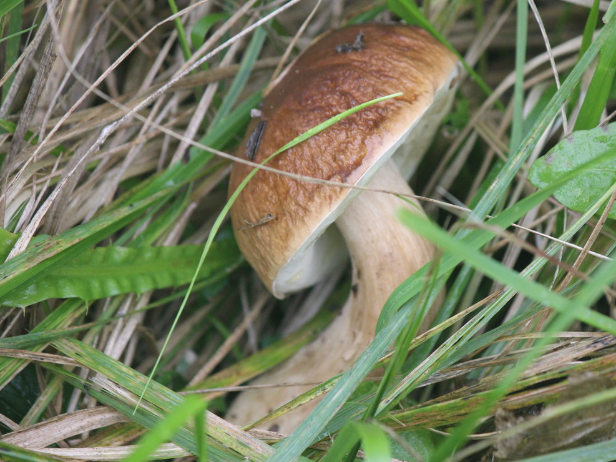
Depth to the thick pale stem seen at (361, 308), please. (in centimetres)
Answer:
23.3 centimetres
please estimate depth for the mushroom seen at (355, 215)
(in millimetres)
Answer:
220 millimetres
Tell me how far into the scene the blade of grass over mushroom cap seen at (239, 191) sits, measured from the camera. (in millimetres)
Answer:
200 millimetres
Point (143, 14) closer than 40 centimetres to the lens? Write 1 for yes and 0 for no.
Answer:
1
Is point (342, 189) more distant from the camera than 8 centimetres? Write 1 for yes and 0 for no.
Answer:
1
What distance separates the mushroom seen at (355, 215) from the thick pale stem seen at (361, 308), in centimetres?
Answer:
3.5 centimetres
